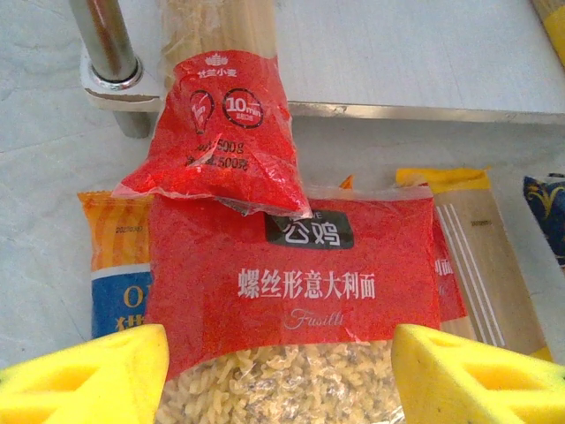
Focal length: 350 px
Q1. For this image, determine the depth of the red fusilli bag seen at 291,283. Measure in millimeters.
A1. Roughly 166 millimeters from the viewpoint.

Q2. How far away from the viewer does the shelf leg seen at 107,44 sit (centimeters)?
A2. The camera is 18 centimeters from the shelf leg seen at 107,44.

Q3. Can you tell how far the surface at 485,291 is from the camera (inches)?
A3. 10 inches from the camera.

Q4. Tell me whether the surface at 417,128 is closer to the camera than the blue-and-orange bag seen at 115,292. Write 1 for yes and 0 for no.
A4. 0

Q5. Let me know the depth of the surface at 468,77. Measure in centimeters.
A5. Its depth is about 27 centimeters.

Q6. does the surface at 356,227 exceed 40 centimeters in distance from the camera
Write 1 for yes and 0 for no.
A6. 0

